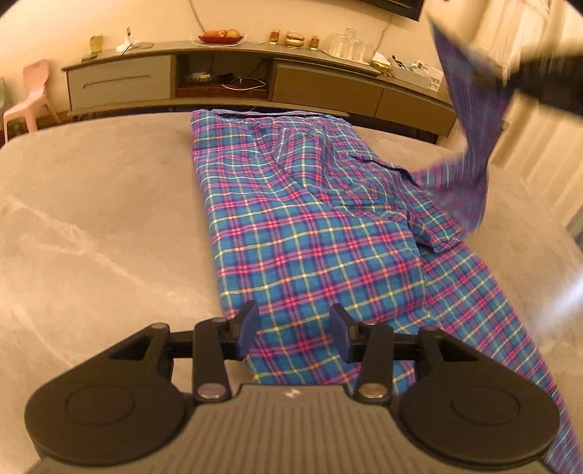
[request] Estimate the real-world distance between the beige bed seen at 91,218 and the long low cabinet seen at 254,80.
[a] 73.4 cm
[b] 144.8 cm
[reply] b
[request] Please report the distance between the lens and the fruit bowl seen at 220,35.
[a] 257.0 cm
[b] 68.5 cm
[c] 106.5 cm
[d] 165.4 cm
[reply] c
[request] Straight-line distance, the spot at pixel 118,75 to the fruit bowl seen at 220,35?
[a] 56.9 cm
[b] 18.6 cm
[c] 32.6 cm
[reply] a
[request] Depth to the beige bed seen at 91,218, please.
[a] 12.9 cm
[b] 18.1 cm
[c] 9.2 cm
[d] 6.6 cm
[reply] b
[request] Where along the depth axis is the long low cabinet seen at 254,80, counting from the camera?
[a] 60.7 cm
[b] 130.1 cm
[c] 13.2 cm
[d] 28.4 cm
[reply] b
[request] Find the distance between the spot at pixel 325,345 and the camera.
[a] 30.9 cm
[b] 8.3 cm
[c] 4.3 cm
[d] 16.1 cm
[reply] d
[request] Is it more than 20 cm from the camera to the spot at pixel 141,144?
[a] No
[b] Yes
[reply] b
[request] Order the spot at pixel 365,106 and the spot at pixel 118,75 by distance to the camera: which is closest?
[a] the spot at pixel 365,106
[b] the spot at pixel 118,75
[reply] b
